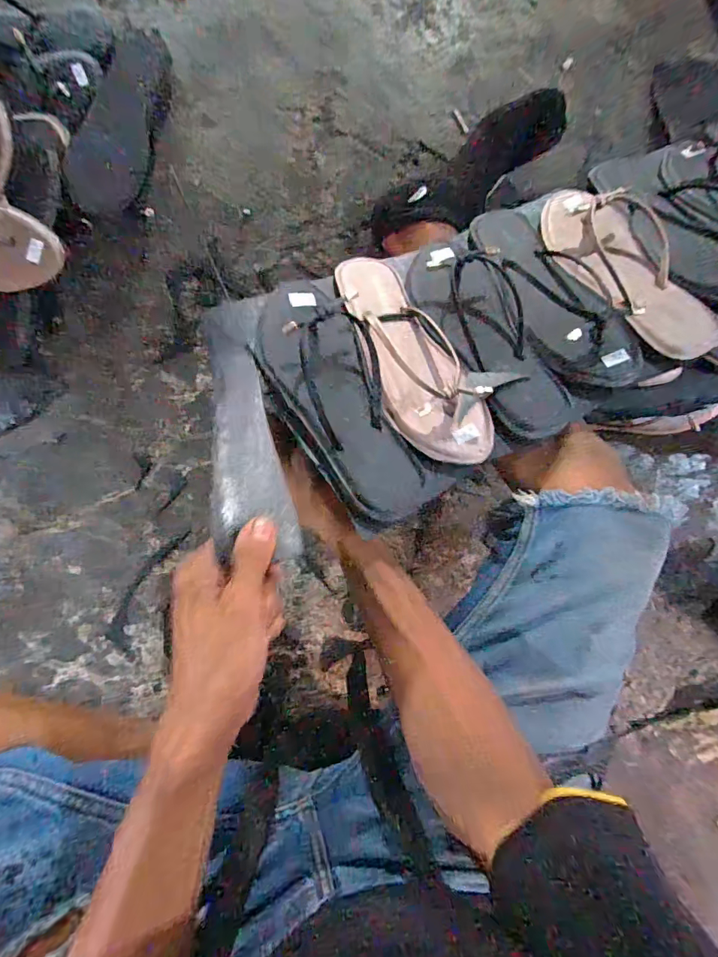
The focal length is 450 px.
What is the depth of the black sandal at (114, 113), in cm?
53.7
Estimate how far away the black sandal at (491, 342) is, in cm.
44.7
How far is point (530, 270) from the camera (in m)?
0.44
